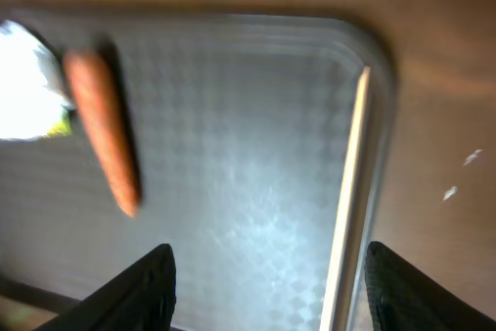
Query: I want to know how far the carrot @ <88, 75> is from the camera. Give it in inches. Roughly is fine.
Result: 9 inches.
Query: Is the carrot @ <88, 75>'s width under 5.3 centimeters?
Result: Yes.
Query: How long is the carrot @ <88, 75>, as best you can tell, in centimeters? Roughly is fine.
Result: 14 centimeters.
